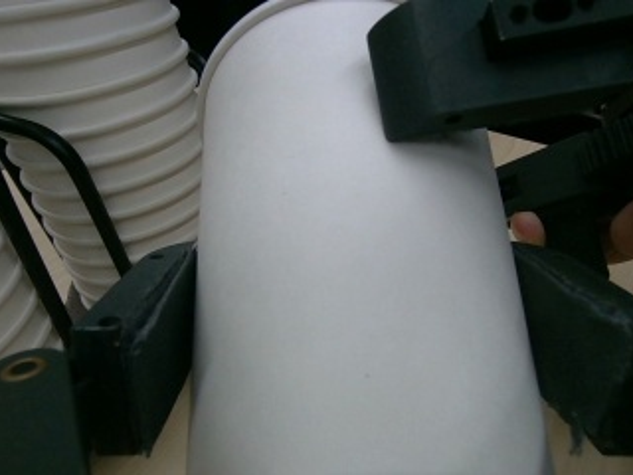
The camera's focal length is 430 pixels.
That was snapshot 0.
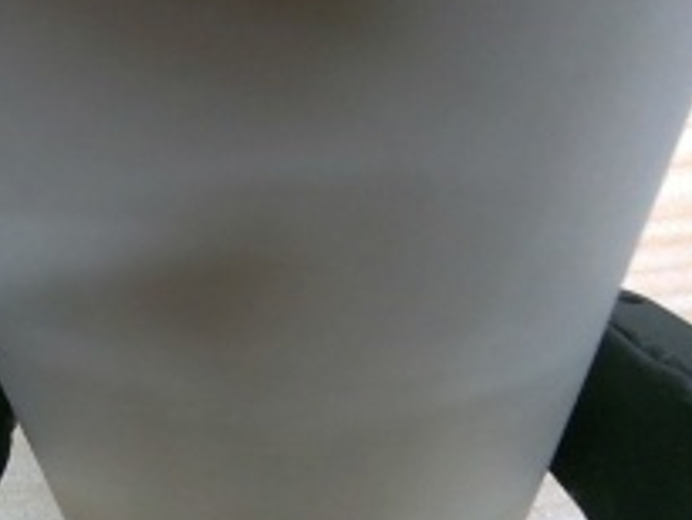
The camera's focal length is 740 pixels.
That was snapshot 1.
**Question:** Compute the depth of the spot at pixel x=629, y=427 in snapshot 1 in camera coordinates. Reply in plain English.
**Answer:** Looking through the camera, the spot at pixel x=629, y=427 in snapshot 1 is about 3.3 inches away.

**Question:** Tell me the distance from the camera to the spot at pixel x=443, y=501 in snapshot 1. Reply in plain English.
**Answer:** The spot at pixel x=443, y=501 in snapshot 1 lies at roughly 2.8 inches from the camera.

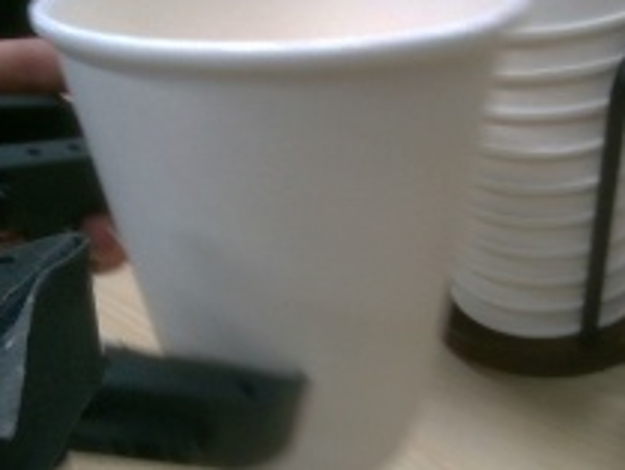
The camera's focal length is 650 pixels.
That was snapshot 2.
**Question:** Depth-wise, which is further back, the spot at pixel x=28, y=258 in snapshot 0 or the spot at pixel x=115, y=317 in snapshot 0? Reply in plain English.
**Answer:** Ranking the spot at pixel x=28, y=258 in snapshot 0 and the spot at pixel x=115, y=317 in snapshot 0 by depth, the farther comes out as the spot at pixel x=28, y=258 in snapshot 0.

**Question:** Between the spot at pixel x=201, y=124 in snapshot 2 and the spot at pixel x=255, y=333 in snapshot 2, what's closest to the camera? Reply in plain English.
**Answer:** Of the two, the spot at pixel x=201, y=124 in snapshot 2 and the spot at pixel x=255, y=333 in snapshot 2, the one nearest the camera is the spot at pixel x=201, y=124 in snapshot 2.

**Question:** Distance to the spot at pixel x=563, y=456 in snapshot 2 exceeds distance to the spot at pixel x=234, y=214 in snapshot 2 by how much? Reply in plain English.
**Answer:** From the viewpoint, the spot at pixel x=563, y=456 in snapshot 2 is farther than the spot at pixel x=234, y=214 in snapshot 2 by approximately 4.7 inches.

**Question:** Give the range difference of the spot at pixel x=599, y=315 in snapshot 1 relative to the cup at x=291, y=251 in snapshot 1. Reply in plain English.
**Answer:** Relative to the cup at x=291, y=251 in snapshot 1, the spot at pixel x=599, y=315 in snapshot 1 is further back by 0.9 inches.

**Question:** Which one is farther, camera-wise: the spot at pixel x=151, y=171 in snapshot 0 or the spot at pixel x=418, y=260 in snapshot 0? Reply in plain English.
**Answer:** Of the spot at pixel x=151, y=171 in snapshot 0 and the spot at pixel x=418, y=260 in snapshot 0, the camera is farther from the spot at pixel x=151, y=171 in snapshot 0.

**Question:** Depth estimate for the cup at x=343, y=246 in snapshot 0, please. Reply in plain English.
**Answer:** The cup at x=343, y=246 in snapshot 0 has a depth from the camera of 2.7 inches.

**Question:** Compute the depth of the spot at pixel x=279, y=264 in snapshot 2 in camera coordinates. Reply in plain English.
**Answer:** The distance between the lens and the spot at pixel x=279, y=264 in snapshot 2 is 4.4 inches.

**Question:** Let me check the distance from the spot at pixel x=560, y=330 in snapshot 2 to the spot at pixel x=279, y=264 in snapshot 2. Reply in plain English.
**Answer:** The 3D distance between the spot at pixel x=560, y=330 in snapshot 2 and the spot at pixel x=279, y=264 in snapshot 2 comes to 7.0 inches.

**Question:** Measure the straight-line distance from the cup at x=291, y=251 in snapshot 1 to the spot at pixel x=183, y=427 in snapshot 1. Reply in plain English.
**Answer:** Measured point to point, the cup at x=291, y=251 in snapshot 1 and the spot at pixel x=183, y=427 in snapshot 1 are 0.8 inches apart.

